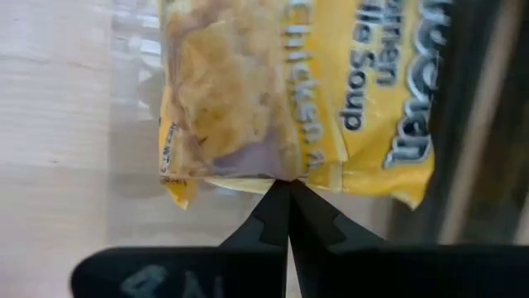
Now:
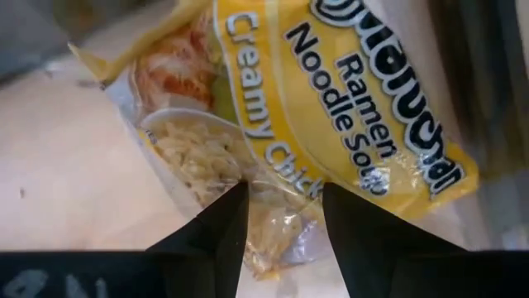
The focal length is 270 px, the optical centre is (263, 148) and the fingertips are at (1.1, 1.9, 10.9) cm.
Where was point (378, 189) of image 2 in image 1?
[353, 123]
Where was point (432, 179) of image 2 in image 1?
[404, 132]
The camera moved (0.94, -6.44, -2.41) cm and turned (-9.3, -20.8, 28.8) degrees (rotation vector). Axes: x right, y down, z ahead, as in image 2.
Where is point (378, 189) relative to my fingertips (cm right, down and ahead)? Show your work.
In image 1: (353, 123)
Lens distortion: small
Corrected for the turn = (353, 123) rotated by (9.3, 20.8, -28.8) degrees = (442, -11)
Shift in y = -11 - 189 = -200 px
Pixels from centre = -11 - 148 = -159 px
Depth = (focal length × move down - pixels from centre × move ahead) / shift = (270 × (-6.44) - (-159) × (-2.41)) / (-200) = (-1738.8 - 383.19) / (-200) = -2121.99 / (-200) = 10.6 cm
Right of the camera = (x - centre x) × depth / focal length = (378 - 263) × 10.6 / 270 = 4.5 cm
Down from the camera = (y - centre y) × depth / focal length = (189 - 148) × 10.6 / 270 = 1.6 cm
From the fingertips = (right, down, depth) - fingertips = (4.5, 1.6, 10.6) - (1.1, 1.9, 10.9) = (3.4, -0.3, -0.3) cm
Between the fingers? maybe
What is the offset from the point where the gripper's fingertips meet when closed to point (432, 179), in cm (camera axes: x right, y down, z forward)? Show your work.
In image 1: (404, 132)
Lens distortion: small
Corrected for the turn = (404, 132) rotated by (9.3, 20.8, -28.8) degrees = (523, -47)
Shift in y = -47 - 179 = -226 px
Pixels from centre = -47 - 148 = -195 px
Depth = (focal length × move down - pixels from centre × move ahead) / shift = (270 × (-6.44) - (-195) × (-2.41)) / (-226) = (-1738.8 - 469.95) / (-226) = -2208.75 / (-226) = 9.8 cm
Right of the camera = (x - centre x) × depth / focal length = (432 - 263) × 9.8 / 270 = 6.1 cm
Down from the camera = (y - centre y) × depth / focal length = (179 - 148) × 9.8 / 270 = 1.1 cm
From the fingertips = (right, down, depth) - fingertips = (6.1, 1.1, 9.8) - (1.1, 1.9, 10.9) = (5.0, -0.8, -1.1) cm
Between the fingers? no
